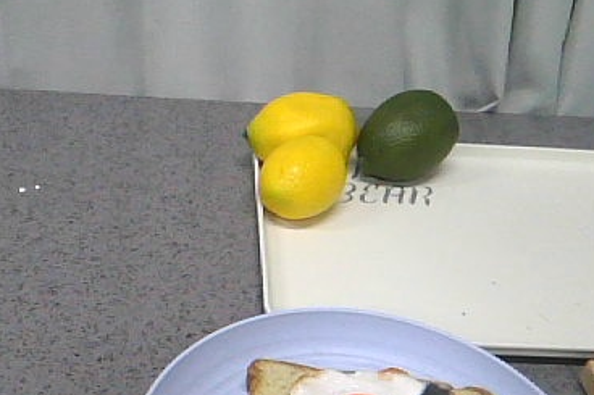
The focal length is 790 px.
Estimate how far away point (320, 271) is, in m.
0.544
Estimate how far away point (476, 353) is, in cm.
44.0
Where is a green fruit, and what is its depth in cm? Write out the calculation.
Position in the image: (410, 133)
Edge pixels: (369, 174), (445, 99)
Size in the image = √((445 - 369)² + (174 - 99)²) = 107 px
Real size ≈ 8.0 cm
Depth = focal length × real size / size in the image = 790 × 8.0 / 107 = 59.1 cm
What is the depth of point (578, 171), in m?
0.676
